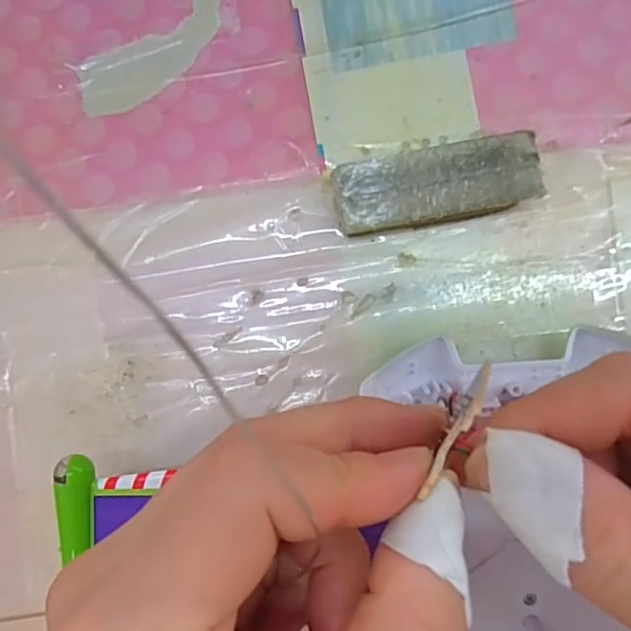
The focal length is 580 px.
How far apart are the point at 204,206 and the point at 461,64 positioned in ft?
0.349

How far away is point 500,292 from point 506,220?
2.6cm

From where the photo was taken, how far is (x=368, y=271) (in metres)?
0.207

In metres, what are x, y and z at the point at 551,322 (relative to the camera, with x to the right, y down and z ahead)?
(0.083, 0.003, 0.205)

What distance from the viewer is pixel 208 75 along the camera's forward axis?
21.5cm

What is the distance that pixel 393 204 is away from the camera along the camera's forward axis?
0.194 metres

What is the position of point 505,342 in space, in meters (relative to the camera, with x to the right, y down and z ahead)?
(0.067, 0.010, 0.205)

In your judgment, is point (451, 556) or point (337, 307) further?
point (337, 307)

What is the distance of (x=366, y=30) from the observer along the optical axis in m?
0.213

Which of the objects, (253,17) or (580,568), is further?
(253,17)

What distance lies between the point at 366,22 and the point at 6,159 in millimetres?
142

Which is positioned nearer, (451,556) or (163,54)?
(451,556)

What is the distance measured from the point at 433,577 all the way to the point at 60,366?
0.154 metres

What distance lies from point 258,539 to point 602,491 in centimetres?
6.4

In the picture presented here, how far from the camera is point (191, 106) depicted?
214mm

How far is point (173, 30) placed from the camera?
0.216 m

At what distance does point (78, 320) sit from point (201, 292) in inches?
1.78

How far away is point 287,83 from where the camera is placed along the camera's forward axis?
0.213 m

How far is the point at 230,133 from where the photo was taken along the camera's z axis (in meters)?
0.212

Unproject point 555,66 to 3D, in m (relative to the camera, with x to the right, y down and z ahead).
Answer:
(0.087, -0.090, 0.210)

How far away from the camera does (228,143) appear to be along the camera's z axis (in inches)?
8.35
